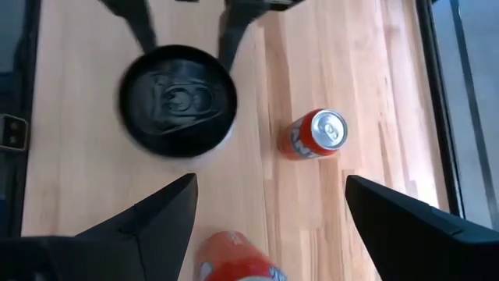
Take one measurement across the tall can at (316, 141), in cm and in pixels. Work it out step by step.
Actual size ≈ 6.0 cm
Endpoints: (301, 118), (325, 155)
Size in the image = √((325 - 301)² + (155 - 118)²) = 44 px
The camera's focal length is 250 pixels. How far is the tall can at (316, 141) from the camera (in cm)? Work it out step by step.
Distance from the camera = focal length × actual size / size in the image = 250 × 6.0 / 44 = 34.1 cm
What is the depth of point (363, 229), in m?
0.093
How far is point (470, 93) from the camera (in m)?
1.740
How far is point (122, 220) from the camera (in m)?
0.065
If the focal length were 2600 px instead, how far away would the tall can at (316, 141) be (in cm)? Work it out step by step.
Distance from the camera = focal length × actual size / size in the image = 2600 × 6.0 / 44 = 354.5 cm
